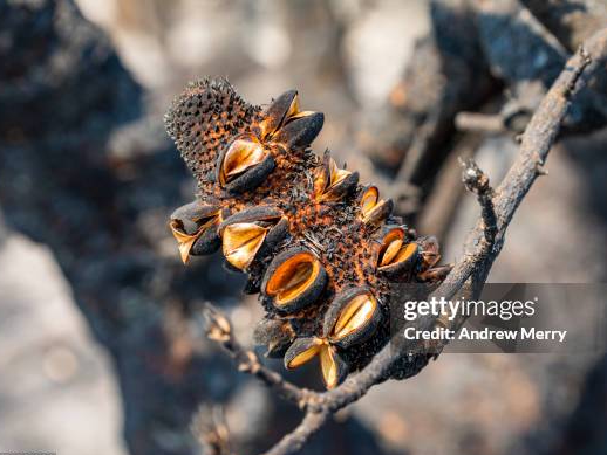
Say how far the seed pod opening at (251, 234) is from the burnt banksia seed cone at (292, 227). 1.5 cm
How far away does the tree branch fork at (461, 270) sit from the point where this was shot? 37.3 cm
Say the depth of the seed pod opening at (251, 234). 37.2 cm
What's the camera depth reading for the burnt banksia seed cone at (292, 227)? 37.8 cm
